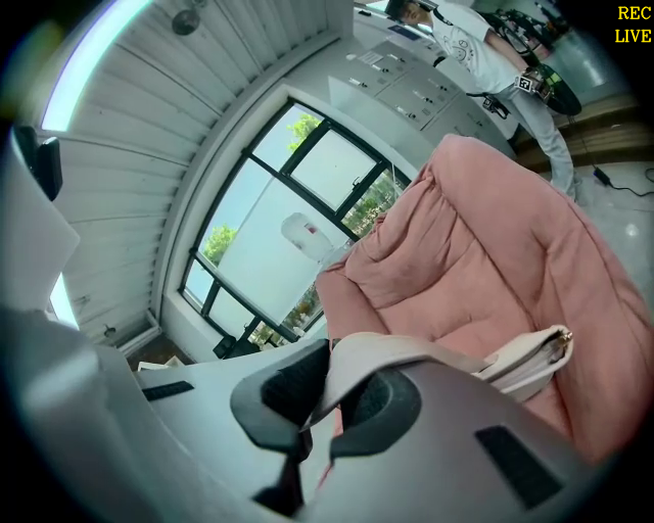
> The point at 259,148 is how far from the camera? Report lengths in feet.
5.5
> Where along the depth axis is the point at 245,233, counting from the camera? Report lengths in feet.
6.3
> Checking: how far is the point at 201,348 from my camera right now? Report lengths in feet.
6.8
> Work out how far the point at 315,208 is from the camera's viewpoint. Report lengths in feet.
5.8
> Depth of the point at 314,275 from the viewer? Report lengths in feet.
6.6
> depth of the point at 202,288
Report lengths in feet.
7.2
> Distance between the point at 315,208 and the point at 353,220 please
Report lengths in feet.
1.5
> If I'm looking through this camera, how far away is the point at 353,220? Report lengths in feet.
5.9
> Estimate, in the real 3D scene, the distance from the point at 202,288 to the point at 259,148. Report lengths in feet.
7.8
